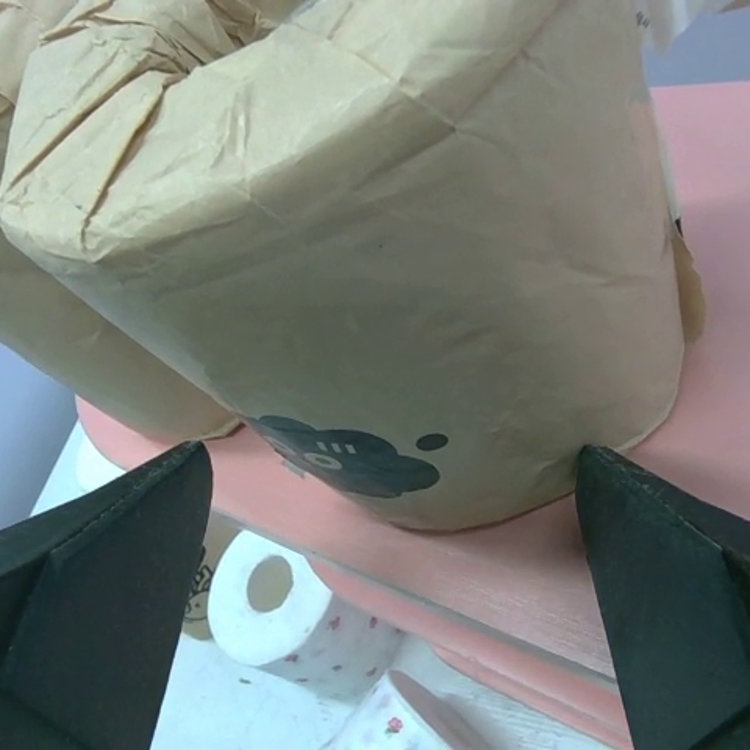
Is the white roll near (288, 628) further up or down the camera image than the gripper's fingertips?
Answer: down
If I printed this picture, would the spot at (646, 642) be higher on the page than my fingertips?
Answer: no
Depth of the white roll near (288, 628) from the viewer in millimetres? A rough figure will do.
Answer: 455
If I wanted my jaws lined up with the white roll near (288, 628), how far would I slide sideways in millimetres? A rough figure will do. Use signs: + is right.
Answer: -76
